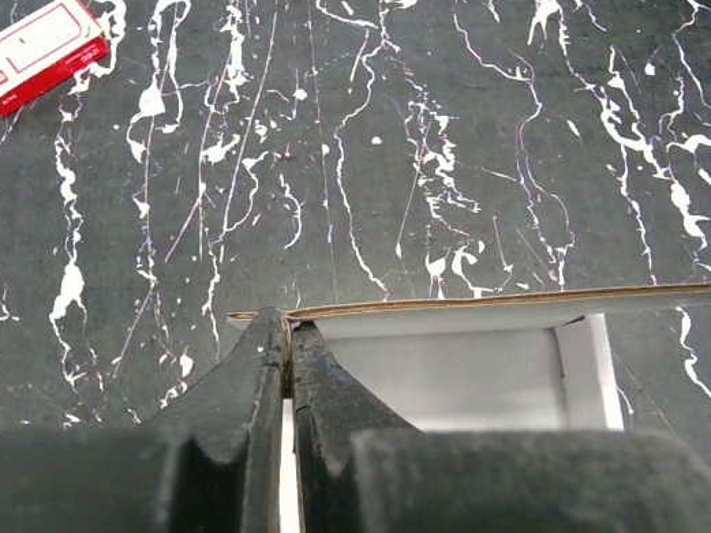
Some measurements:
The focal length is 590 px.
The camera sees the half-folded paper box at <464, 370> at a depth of two hundred seventy-two millimetres.
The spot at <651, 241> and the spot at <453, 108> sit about one hundred sixteen millimetres from each other.
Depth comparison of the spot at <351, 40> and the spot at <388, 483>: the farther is the spot at <351, 40>.
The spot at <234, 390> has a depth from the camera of ninety-four millimetres.
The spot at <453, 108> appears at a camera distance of three hundred fifteen millimetres.
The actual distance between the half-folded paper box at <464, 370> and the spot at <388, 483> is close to two hundred forty-six millimetres.
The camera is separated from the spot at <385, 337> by two hundred seventy millimetres.
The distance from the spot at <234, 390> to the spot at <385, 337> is one hundred eighty millimetres.
